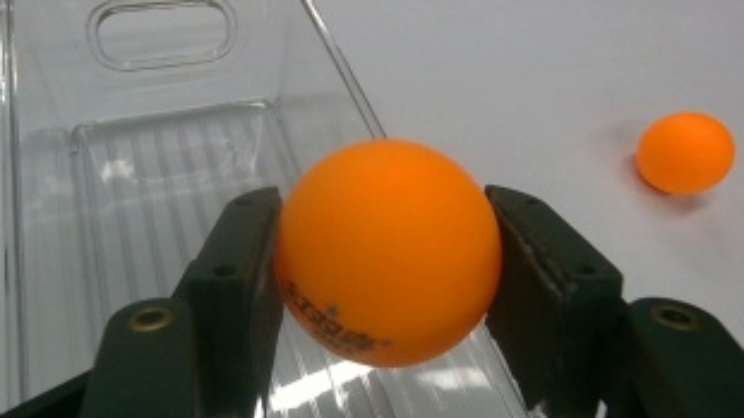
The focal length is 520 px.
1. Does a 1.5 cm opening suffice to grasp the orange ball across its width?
no
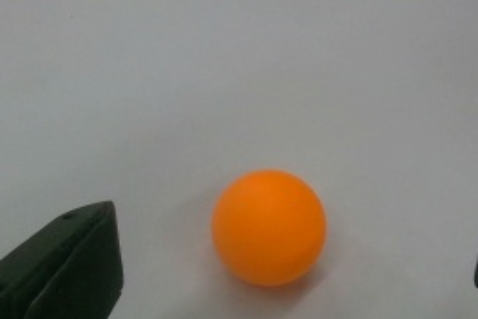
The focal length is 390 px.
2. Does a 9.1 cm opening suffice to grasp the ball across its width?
yes
